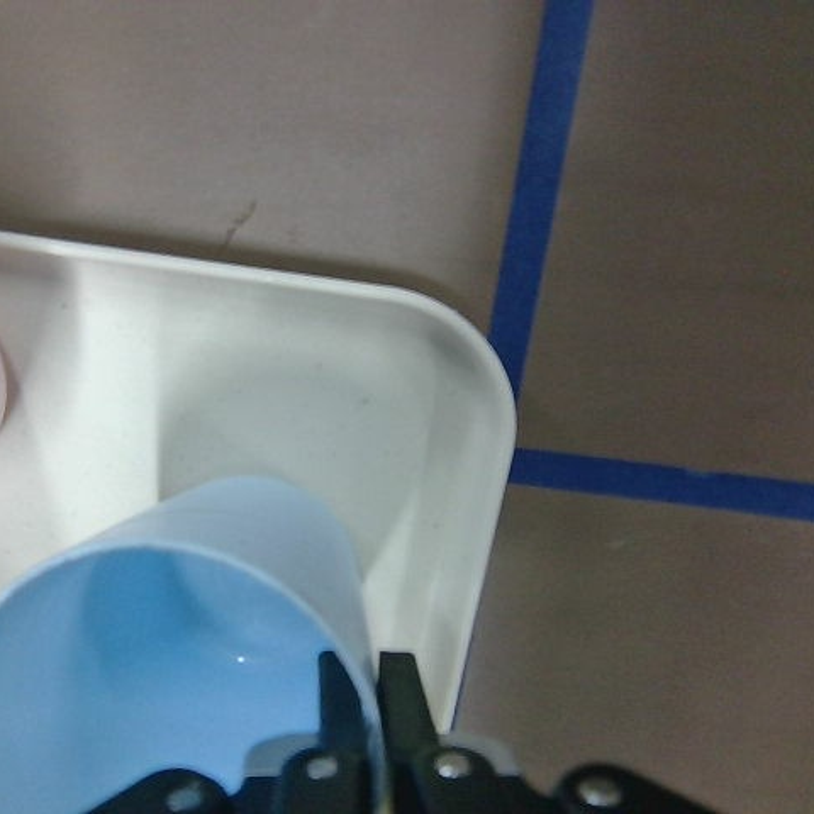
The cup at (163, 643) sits 2.6 inches from the gripper's fingertips.
